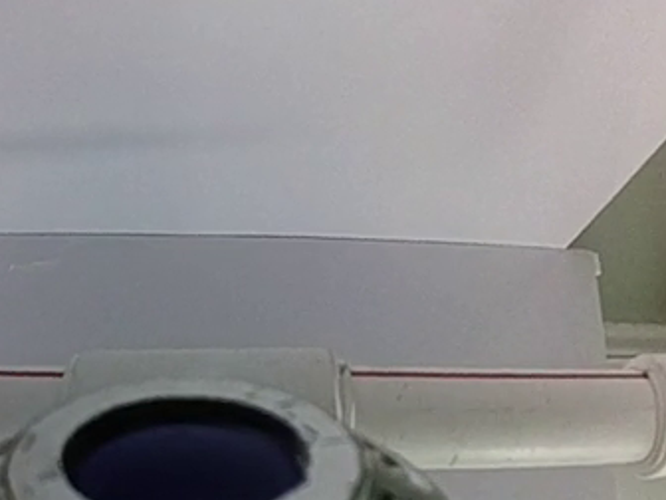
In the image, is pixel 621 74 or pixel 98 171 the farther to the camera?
pixel 98 171

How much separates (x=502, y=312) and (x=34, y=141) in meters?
0.612

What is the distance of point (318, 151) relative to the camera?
70.2cm

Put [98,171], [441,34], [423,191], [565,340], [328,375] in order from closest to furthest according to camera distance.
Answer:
[328,375], [441,34], [98,171], [423,191], [565,340]

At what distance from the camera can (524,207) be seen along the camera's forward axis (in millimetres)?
835

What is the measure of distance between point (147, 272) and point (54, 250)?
128 millimetres

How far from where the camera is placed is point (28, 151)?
0.648m

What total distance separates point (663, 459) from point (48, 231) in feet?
2.630

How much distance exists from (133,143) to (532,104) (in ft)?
1.302

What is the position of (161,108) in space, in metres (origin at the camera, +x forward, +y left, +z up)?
(0.608, 0.156, 0.134)

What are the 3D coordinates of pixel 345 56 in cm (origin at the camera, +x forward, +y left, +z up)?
(56.3, -1.4, 16.4)

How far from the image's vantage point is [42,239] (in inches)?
32.50

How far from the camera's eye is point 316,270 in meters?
0.866

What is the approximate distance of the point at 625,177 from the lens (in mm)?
772

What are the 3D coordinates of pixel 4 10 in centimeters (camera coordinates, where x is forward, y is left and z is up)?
(46.2, 24.6, 19.3)

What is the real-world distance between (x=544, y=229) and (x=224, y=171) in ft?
1.443

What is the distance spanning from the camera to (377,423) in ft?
0.502

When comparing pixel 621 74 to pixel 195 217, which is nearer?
pixel 621 74

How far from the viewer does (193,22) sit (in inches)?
20.00

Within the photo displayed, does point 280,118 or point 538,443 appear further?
point 280,118

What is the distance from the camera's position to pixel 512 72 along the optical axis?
59.2 cm

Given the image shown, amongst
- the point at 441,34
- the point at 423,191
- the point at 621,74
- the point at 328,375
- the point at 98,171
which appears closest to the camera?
the point at 328,375

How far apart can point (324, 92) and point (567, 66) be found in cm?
22.6
